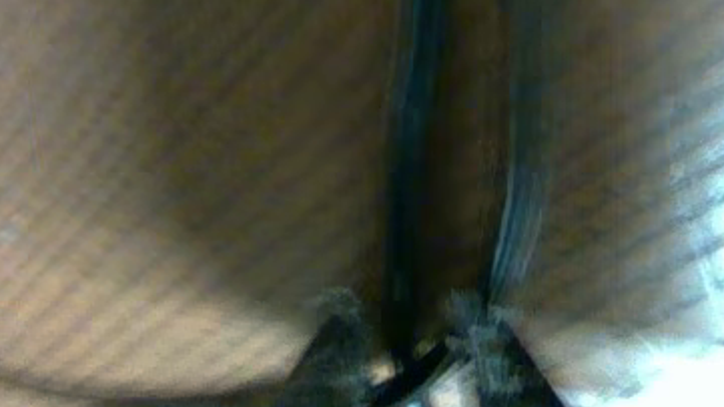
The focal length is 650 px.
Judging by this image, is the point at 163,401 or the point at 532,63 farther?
the point at 163,401

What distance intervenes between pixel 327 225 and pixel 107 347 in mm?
53

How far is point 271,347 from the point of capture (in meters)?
0.112

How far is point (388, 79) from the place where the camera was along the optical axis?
0.086 metres

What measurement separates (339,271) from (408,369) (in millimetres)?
19

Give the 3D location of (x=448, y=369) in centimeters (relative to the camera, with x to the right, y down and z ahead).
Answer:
(1.4, 2.6, 10.3)

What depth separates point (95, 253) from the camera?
0.115 meters

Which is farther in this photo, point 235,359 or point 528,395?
point 235,359

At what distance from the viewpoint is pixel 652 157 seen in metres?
0.080

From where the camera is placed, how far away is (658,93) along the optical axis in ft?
0.251

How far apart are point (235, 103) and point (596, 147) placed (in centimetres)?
5.1

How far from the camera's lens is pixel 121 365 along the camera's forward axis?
0.125m

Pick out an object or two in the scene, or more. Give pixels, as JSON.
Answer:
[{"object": "black cable", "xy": [410, 191]}]

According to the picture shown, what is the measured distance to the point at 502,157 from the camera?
8.6cm

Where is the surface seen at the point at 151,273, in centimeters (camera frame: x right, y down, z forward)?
(-3.5, 1.2, 11.4)

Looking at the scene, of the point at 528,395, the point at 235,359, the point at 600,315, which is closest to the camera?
the point at 528,395

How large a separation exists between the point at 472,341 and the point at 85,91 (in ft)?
0.226

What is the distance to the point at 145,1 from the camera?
3.63 inches
